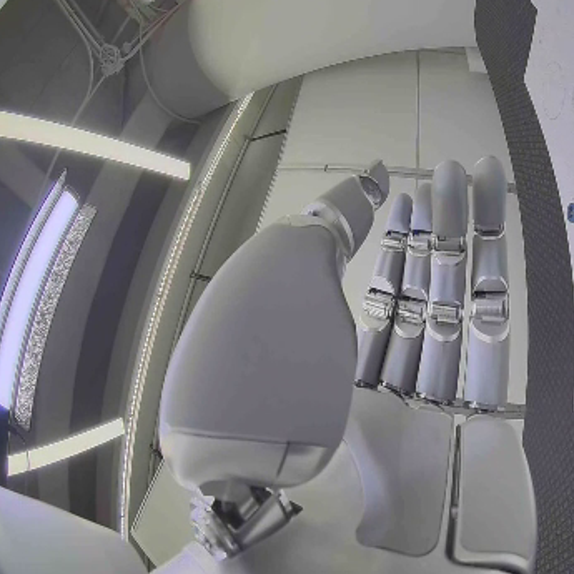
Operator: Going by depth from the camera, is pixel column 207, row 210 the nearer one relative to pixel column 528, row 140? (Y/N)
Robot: N.
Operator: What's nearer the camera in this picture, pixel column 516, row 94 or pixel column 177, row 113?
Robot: pixel column 516, row 94
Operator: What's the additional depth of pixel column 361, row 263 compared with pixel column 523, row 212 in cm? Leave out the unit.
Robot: 71.3
